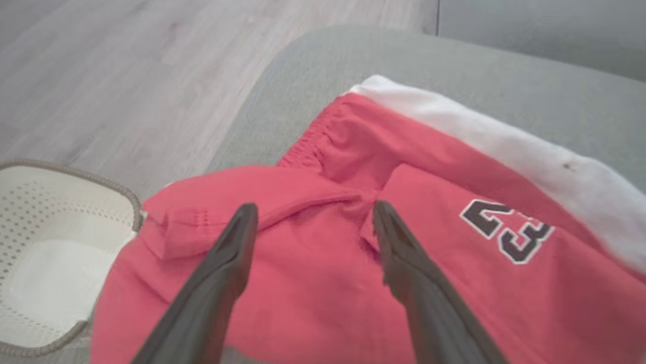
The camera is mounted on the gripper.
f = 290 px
(1) Depth of the point at (270, 119) from the viewer?
Solution: The z-distance from the camera to the point at (270, 119) is 248 mm.
(2) The point at (139, 293) is it farther from camera than the point at (444, 326)?
Solution: Yes
(3) Pick the nearer of the point at (631, 69) and the point at (314, 263).
Solution: Comparing how far the point at (631, 69) and the point at (314, 263) are from the camera, the nearer is the point at (314, 263).
(4) Please report the distance between the lens and the point at (361, 55).
Solution: Relative to the camera, the point at (361, 55) sits at a depth of 288 mm.
